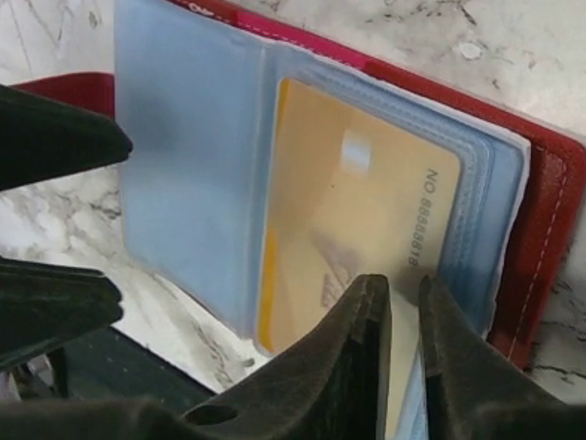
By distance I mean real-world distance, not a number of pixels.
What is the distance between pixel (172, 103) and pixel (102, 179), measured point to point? 9.1 centimetres or so.
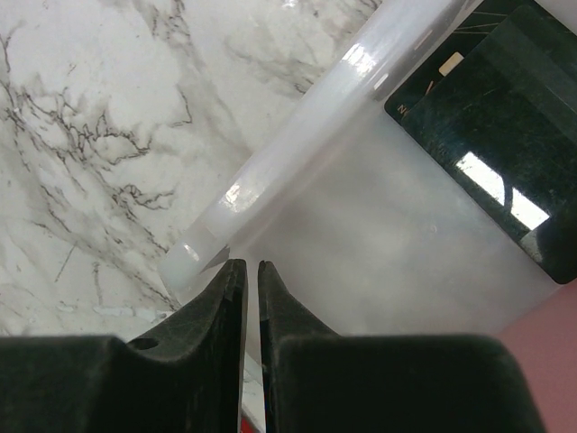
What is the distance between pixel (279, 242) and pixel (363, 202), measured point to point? 4.2 centimetres or so.
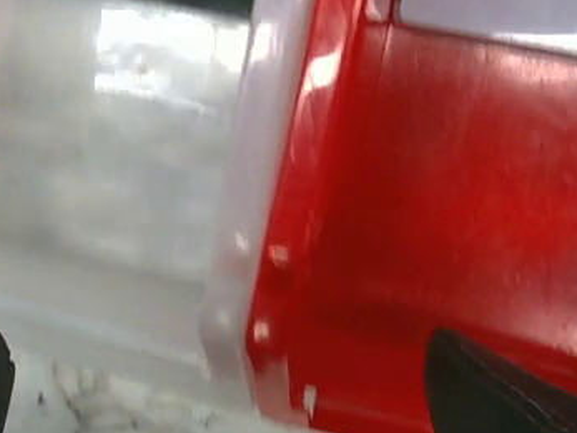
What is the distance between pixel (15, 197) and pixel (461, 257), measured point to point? 14.9 centimetres or so.
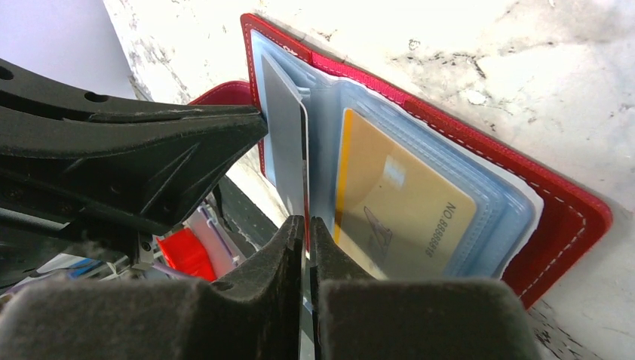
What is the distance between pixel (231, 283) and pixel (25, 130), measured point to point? 11.1 centimetres or so.
